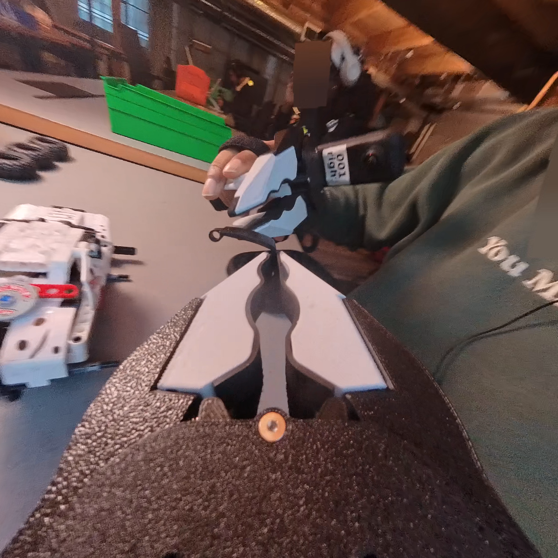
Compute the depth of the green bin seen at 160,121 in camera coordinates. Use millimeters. 565 mm.
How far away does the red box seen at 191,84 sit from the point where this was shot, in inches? 98.6 in.
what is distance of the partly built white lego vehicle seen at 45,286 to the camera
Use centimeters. 13.9 cm.
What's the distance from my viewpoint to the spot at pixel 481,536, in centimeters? 3.9 cm.
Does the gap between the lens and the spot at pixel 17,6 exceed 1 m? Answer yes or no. Yes.
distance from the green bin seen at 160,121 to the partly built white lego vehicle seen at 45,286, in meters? 0.594 m.
